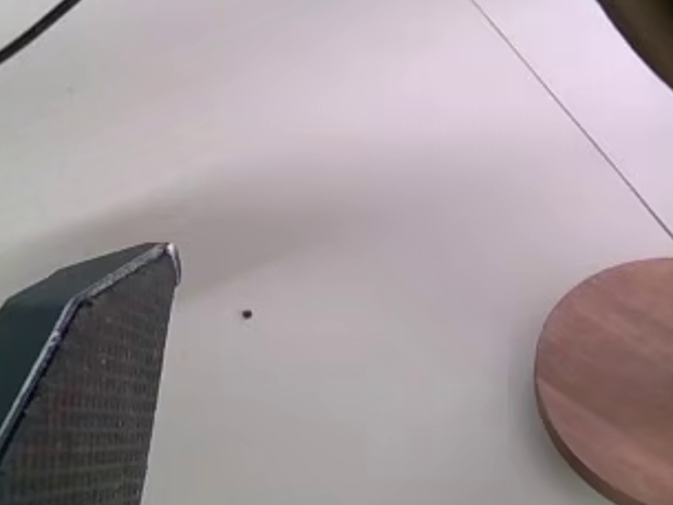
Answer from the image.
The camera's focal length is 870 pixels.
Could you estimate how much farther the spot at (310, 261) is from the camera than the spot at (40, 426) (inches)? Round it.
15
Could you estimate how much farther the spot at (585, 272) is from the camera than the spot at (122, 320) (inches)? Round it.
14
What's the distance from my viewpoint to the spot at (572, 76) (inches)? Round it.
22
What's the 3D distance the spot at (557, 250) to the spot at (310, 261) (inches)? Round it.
5
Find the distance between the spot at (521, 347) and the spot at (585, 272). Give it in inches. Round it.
2
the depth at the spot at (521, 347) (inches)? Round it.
16
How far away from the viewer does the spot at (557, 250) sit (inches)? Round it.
18
